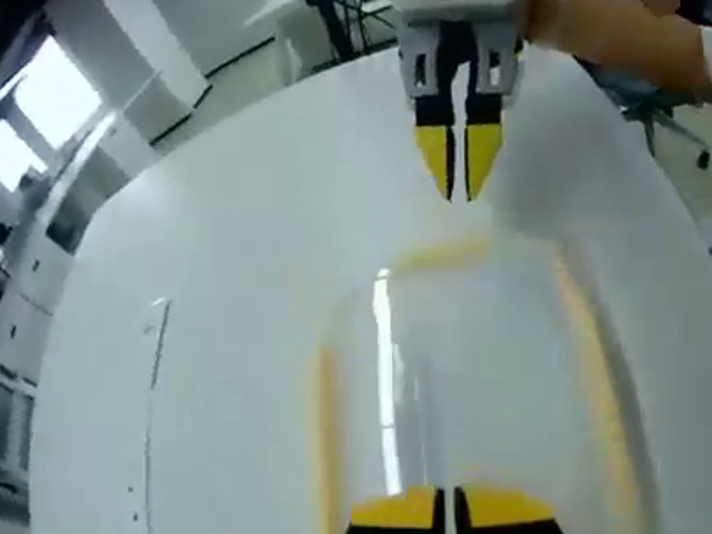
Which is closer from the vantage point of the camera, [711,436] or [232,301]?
[711,436]

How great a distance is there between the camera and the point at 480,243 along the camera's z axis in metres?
0.286

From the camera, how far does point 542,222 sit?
27.2 cm

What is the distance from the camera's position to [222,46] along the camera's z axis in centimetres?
369.3

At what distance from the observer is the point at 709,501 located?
0.110 metres

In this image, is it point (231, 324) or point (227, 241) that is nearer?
point (231, 324)

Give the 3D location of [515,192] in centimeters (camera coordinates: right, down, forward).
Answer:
(13.6, -6.9, 30.0)

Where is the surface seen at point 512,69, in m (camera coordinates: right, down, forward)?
(0.090, -0.130, 0.197)

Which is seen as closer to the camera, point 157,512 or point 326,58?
point 157,512

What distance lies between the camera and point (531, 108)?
0.358 metres

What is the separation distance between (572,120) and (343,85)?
37.1cm

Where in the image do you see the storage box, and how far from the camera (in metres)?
(472,369), 0.233 metres

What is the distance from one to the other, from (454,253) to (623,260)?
0.135 metres

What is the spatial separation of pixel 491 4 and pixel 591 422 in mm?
271

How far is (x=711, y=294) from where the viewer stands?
176 millimetres

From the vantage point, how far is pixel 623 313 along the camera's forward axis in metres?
0.204

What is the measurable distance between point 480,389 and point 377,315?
101mm

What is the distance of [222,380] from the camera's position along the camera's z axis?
0.327 meters
